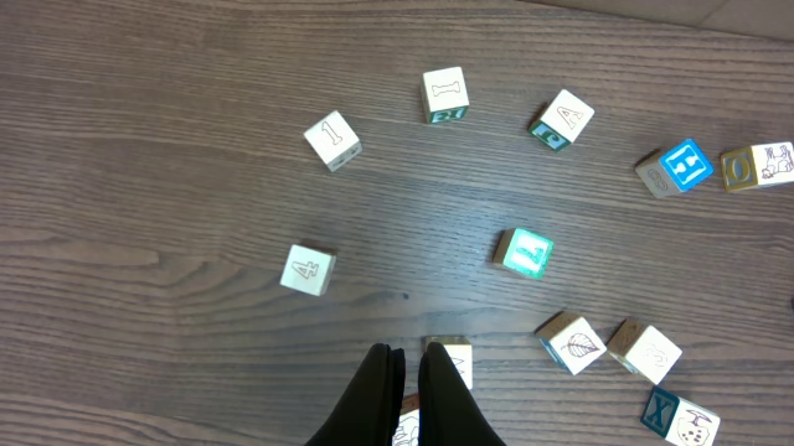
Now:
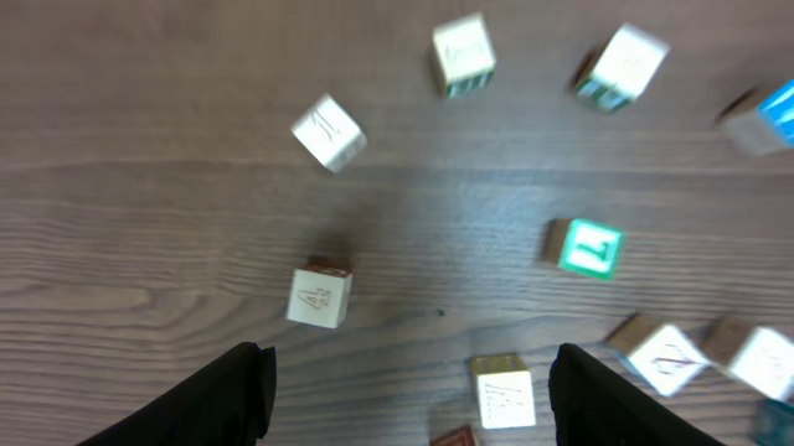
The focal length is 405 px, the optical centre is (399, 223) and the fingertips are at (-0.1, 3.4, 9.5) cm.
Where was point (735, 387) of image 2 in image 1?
[631, 378]
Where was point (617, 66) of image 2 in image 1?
[558, 116]
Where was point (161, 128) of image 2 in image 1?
[190, 118]
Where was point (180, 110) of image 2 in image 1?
[209, 106]
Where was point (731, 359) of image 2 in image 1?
[627, 351]
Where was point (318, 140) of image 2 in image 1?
[324, 144]
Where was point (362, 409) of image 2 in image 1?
[331, 372]
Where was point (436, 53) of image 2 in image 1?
[424, 89]
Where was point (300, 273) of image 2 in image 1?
[295, 247]
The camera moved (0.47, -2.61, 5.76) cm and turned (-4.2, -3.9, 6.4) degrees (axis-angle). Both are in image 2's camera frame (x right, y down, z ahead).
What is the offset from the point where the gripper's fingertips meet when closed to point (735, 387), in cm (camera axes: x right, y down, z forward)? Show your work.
In image 1: (631, 378)
Lens distortion: small
Corrected for the turn = (631, 378) rotated by (4.2, 3.9, -6.4) degrees = (678, 322)
Disparity in y = 322 - 387 = -65 px
Pixels from centre = 322 - 223 = 99 px
Depth = (focal length × move down - pixels from centre × move ahead) / disparity = (405 × (-2.61) - 99 × 5.76) / (-65) = (-1057.05 - 570.24) / (-65) = -1627.29 / (-65) = 25.0 cm
Right of the camera ≈ 21.0 cm
Down from the camera ≈ 10.3 cm
From the fingertips = (right, down, depth) - fingertips = (21.0, 10.3, 25.0) - (-0.1, 3.4, 9.5) = (21.1, 6.9, 15.5) cm
If I closed now, would that point be between the fingertips? no
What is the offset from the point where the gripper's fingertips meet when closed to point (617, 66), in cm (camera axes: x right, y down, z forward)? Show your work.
In image 1: (558, 116)
Lens distortion: small
Corrected for the turn = (558, 116) rotated by (4.2, 3.9, -6.4) degrees = (580, 60)
Disparity in x = 580 - 617 = -37 px
Pixels from centre = 580 - 399 = 181 px
Depth = (focal length × move right - pixels from centre × move ahead) / disparity = (405 × 0.47 - 181 × 5.76) / (-37) = (190.35 - 1042.56) / (-37) = -852.21 / (-37) = 23.0 cm
Right of the camera ≈ 12.6 cm
Down from the camera ≈ -9.1 cm
From the fingertips = (right, down, depth) - fingertips = (12.6, -9.1, 23.0) - (-0.1, 3.4, 9.5) = (12.7, -12.5, 13.5) cm
If I closed now, would that point be between the fingertips? no
